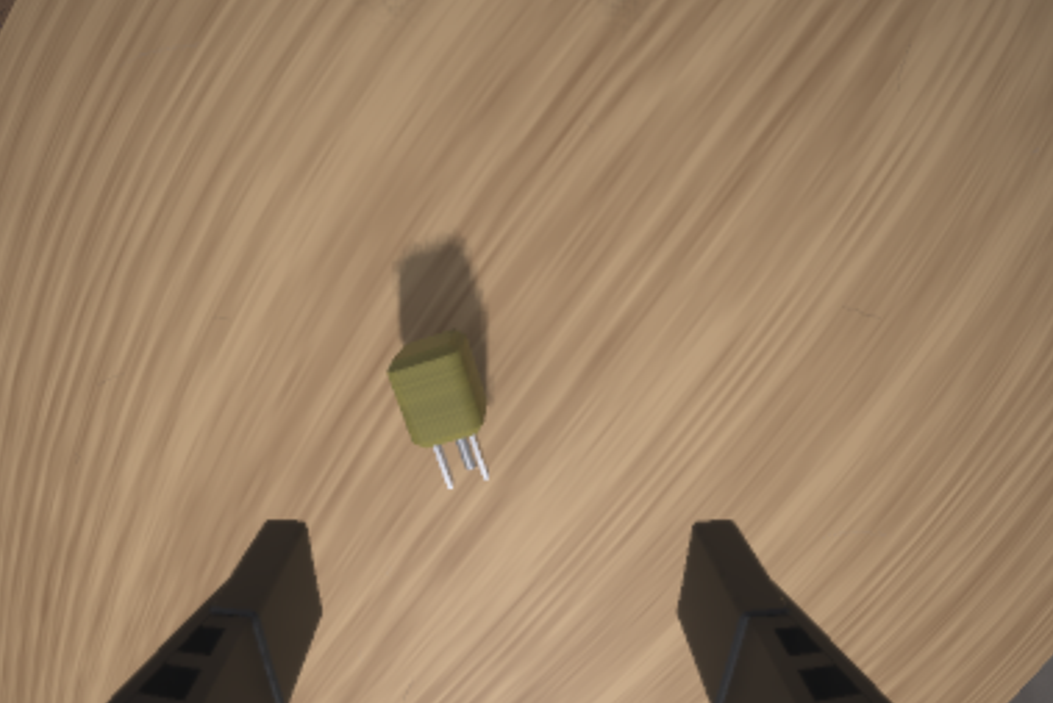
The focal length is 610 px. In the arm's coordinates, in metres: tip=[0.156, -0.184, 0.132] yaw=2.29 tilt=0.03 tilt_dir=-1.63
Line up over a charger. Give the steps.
Charger: pixel (440, 398)
Spot straight below the gripper: (508, 374)
Error right in the picture ≈ -0.021 m
Error up in the picture ≈ 0.001 m
Picture right, in the arm's axes = (cos(yaw), sin(yaw)) = (cos(2.29), sin(2.29)) = (-0.659, 0.752)
Picture up, in the arm's axes = (-sin(yaw), cos(yaw)) = (-0.752, -0.659)
Move = error right × picture right + error up × picture up = -0.021 × (-0.659, 0.752) + 0.001 × (-0.752, -0.659) = (0.013, -0.016) m
New position = tip + move = (0.156, -0.184) + (0.013, -0.016) = (0.169, -0.200) m
Distance to move = √(0.013² + (-0.016)²) = 0.021 m
Already lined up (within 0.02 m)? 0.021 ≥ 0.02, so no
